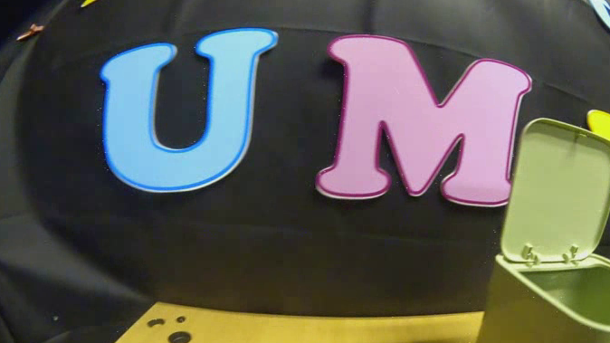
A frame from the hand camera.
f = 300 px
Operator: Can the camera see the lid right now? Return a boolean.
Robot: True
